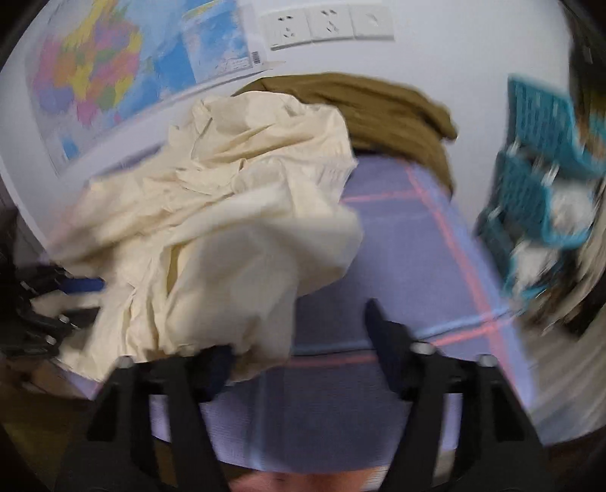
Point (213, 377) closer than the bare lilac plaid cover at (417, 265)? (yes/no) Yes.
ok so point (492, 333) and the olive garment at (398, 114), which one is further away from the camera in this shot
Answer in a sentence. The olive garment at (398, 114) is the more distant one.
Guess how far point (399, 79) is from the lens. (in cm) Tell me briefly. Roughly 37.8 cm.
